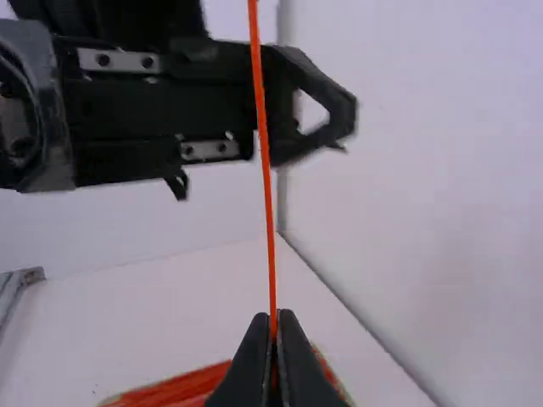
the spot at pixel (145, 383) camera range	21in
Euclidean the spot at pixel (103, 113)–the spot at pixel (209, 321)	23in
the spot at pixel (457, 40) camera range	16in
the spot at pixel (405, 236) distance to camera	22in
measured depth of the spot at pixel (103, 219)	31in
